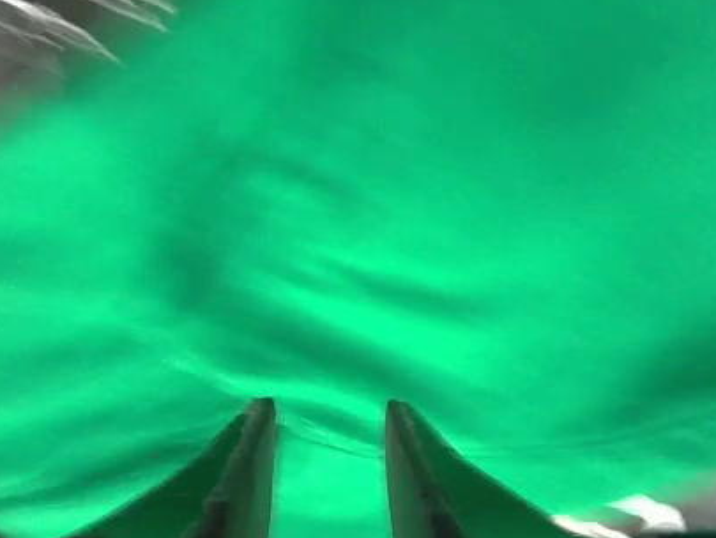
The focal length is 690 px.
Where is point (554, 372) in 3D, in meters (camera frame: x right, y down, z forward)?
(0.058, 0.031, 0.207)

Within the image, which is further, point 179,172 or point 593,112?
point 179,172

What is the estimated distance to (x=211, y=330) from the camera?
217mm

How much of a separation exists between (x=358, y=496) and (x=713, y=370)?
0.129 metres

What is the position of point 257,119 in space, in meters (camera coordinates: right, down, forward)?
(-0.026, -0.037, 0.178)

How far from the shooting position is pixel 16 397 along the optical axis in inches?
9.57

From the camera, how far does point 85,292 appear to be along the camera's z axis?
0.212m

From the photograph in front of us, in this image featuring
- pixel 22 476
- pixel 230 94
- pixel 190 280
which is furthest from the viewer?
pixel 22 476

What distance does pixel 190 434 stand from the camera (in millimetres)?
246

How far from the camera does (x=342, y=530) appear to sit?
10.38 inches

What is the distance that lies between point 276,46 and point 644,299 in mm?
118

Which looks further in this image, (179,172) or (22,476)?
(22,476)

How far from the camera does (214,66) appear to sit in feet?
0.555

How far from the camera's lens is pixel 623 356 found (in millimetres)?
201

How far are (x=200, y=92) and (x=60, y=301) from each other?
8.8cm

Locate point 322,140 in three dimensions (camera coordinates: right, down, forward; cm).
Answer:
(-0.9, -3.2, 18.0)

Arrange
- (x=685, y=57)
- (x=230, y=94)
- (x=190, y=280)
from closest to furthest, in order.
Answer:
(x=685, y=57) < (x=230, y=94) < (x=190, y=280)

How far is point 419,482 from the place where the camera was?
96 mm

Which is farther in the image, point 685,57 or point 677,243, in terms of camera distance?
point 677,243

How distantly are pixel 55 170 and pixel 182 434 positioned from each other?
106mm

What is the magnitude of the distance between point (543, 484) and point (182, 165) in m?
0.148

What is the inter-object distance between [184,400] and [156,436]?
0.081 feet

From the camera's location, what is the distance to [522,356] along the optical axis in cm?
20.6
